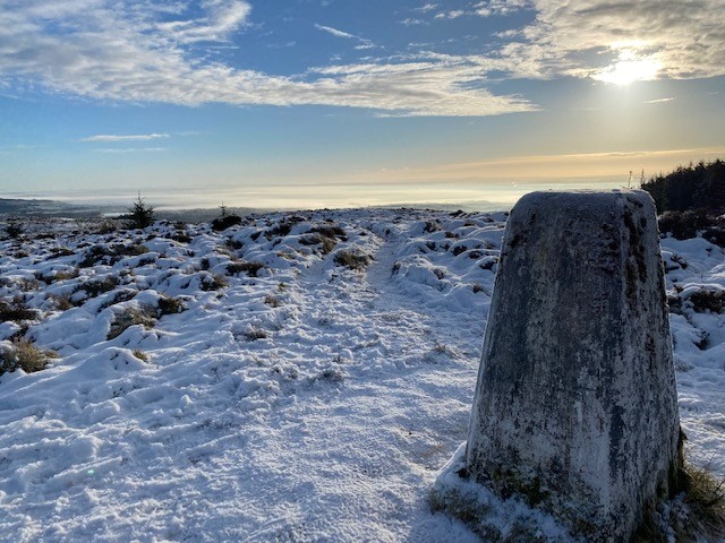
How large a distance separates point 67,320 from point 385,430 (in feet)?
22.6

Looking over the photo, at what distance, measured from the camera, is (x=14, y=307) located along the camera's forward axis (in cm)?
866

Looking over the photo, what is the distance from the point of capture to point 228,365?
6.26 meters

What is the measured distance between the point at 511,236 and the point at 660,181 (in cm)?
4475

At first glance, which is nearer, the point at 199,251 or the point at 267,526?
the point at 267,526

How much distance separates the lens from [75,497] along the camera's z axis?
12.5 feet

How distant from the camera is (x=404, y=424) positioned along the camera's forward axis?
4.82 m

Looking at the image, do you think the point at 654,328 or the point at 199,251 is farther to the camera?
the point at 199,251

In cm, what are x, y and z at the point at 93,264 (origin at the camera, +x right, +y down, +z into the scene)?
(-861, -24, 1347)

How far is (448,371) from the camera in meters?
6.28

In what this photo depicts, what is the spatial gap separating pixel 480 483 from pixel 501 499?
19 cm

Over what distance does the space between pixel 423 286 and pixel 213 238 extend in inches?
400

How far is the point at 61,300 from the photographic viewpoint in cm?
933

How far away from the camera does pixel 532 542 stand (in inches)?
115

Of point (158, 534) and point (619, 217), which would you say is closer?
point (619, 217)

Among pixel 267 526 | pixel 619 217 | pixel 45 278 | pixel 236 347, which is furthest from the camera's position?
pixel 45 278

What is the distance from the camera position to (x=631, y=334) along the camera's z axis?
9.12 feet

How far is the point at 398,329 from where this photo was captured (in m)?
7.94

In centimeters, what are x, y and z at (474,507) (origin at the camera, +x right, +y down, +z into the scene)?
(87, 183, 326)

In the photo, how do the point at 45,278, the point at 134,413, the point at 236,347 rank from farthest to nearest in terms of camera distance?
1. the point at 45,278
2. the point at 236,347
3. the point at 134,413

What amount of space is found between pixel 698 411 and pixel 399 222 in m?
19.1

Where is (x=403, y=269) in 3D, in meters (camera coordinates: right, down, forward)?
(1.16, -0.05, 11.85)

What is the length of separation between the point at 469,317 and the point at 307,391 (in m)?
4.21
